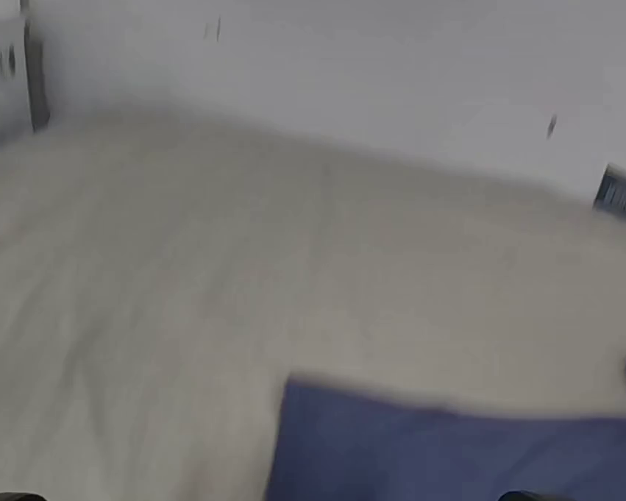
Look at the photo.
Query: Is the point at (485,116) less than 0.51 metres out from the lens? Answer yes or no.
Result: no
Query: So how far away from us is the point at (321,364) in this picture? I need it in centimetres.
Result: 42.2
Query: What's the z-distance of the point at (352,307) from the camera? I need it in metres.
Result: 0.504
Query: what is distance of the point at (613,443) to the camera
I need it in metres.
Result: 0.365
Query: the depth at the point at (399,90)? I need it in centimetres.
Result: 106.5
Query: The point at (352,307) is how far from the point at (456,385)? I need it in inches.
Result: 6.1
